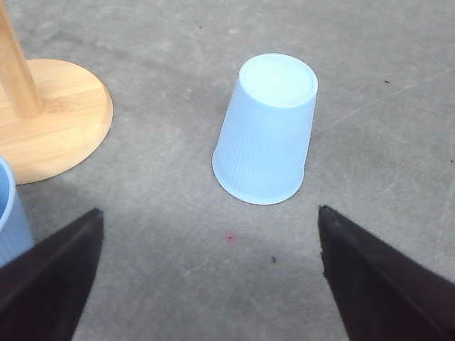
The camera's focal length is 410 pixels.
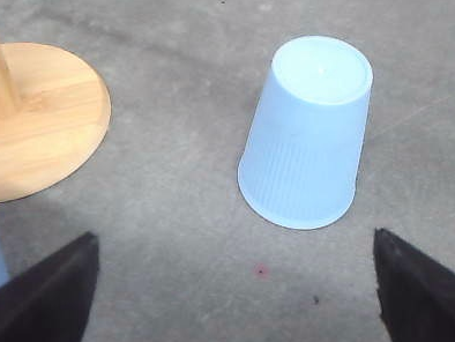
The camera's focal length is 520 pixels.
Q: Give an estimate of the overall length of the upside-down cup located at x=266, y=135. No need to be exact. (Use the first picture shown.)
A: 13 cm
